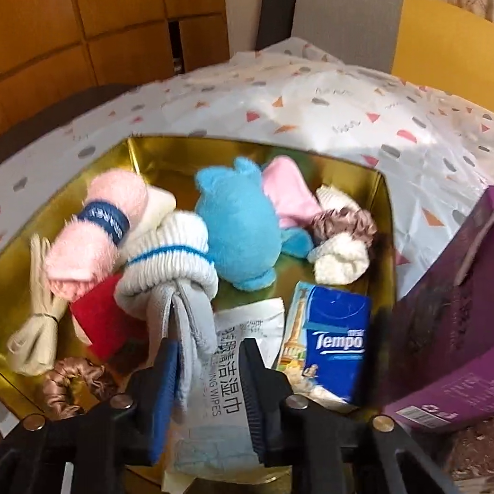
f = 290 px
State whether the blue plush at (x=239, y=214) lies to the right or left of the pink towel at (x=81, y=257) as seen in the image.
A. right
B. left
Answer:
A
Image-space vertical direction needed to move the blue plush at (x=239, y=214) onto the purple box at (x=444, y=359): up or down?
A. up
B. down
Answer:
B
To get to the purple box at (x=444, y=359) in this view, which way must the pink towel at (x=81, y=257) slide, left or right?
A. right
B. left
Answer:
A
